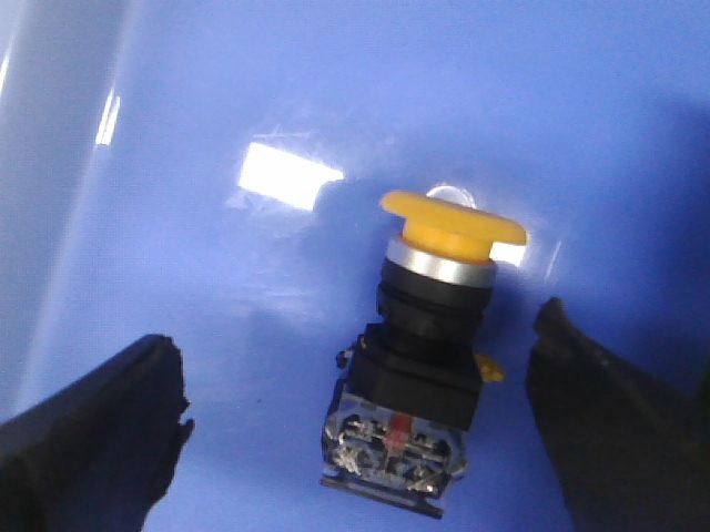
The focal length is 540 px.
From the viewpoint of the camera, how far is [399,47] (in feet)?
0.539

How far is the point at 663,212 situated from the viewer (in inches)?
6.31

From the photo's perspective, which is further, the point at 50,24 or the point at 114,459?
the point at 50,24

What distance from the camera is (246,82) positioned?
16.8 cm

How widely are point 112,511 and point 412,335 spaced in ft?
0.259

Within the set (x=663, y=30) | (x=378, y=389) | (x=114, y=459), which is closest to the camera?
(x=114, y=459)

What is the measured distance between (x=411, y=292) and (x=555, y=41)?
87 mm

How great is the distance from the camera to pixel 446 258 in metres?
0.136

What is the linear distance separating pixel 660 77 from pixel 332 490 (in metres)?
0.159

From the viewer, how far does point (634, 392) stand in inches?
3.09

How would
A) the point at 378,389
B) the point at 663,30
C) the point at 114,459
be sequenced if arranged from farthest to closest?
the point at 663,30 > the point at 378,389 > the point at 114,459

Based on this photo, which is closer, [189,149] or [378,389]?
[378,389]

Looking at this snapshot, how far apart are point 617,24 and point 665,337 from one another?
92mm

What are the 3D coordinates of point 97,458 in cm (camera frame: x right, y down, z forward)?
(-3.5, 3.0, 7.5)

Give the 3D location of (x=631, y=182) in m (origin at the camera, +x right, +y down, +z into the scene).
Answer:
(0.081, -0.017, 0.161)

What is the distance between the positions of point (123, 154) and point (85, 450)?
11.9cm

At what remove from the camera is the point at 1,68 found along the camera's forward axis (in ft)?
0.469

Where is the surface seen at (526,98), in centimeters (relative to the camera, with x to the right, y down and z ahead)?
(5.1, -4.3, 16.3)

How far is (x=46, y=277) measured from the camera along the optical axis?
170 mm

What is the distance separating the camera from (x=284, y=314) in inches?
6.71

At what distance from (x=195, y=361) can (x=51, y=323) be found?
0.047m

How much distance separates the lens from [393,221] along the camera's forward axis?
0.167m

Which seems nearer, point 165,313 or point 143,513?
point 143,513
